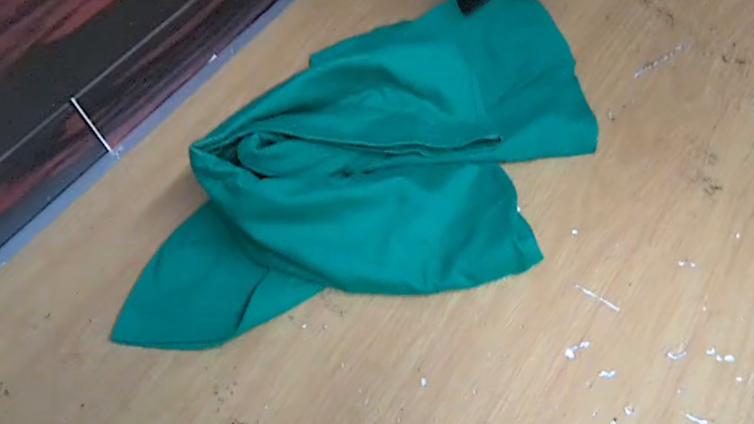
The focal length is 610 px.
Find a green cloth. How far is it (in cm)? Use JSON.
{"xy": [362, 196], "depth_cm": 40.6}
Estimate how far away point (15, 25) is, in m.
0.43
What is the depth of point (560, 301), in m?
0.40
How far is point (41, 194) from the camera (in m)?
0.49
